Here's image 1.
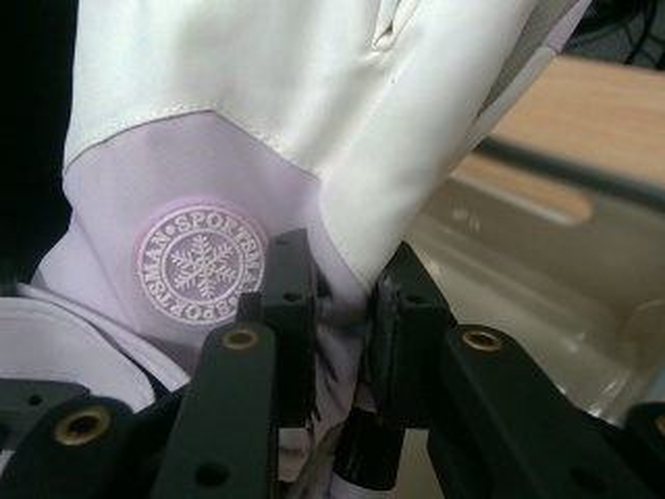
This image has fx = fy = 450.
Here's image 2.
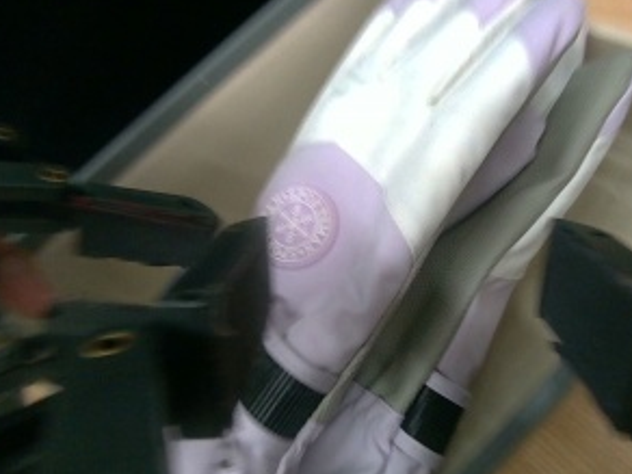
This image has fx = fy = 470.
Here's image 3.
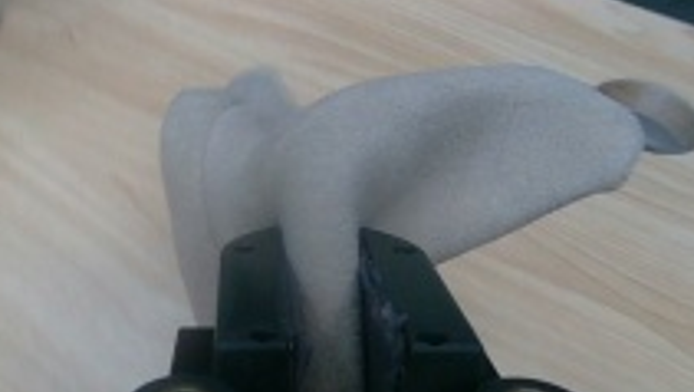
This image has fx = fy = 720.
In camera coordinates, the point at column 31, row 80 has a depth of 297 mm.
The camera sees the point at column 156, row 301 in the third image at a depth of 231 mm.
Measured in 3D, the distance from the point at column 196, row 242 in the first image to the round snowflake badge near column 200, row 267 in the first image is 6 mm.
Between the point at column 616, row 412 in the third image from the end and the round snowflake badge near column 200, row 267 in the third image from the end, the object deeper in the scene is the point at column 616, row 412 in the third image from the end.
